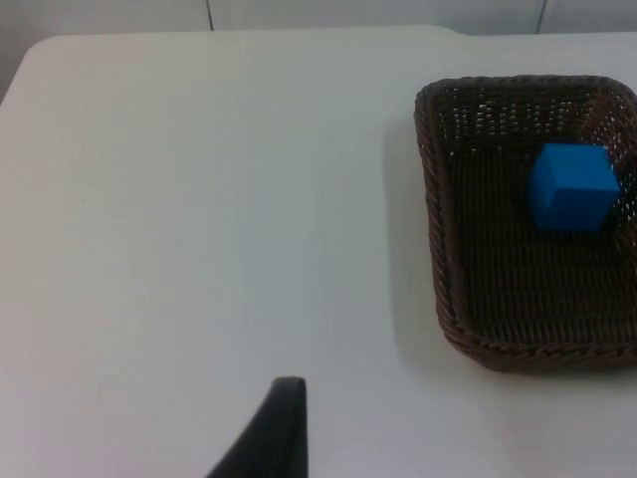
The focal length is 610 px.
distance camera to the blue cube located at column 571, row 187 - 47.0 cm.
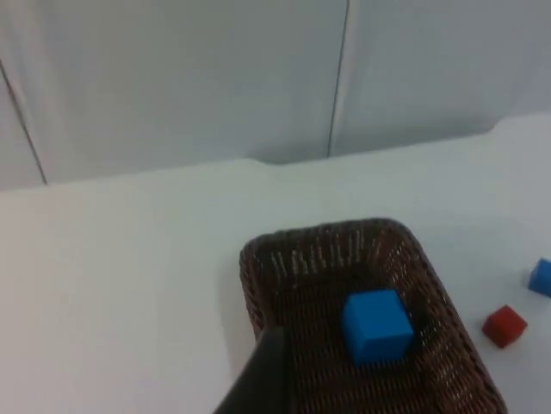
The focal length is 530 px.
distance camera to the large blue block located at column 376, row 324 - 49.9 cm.
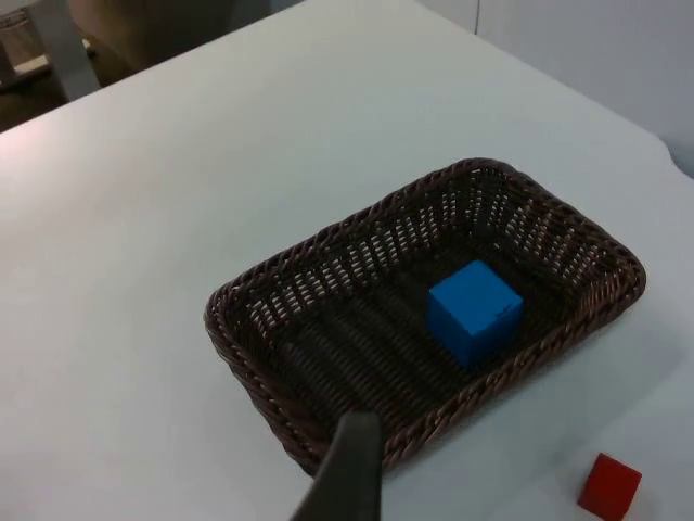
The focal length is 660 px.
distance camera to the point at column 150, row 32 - 171.8 cm.
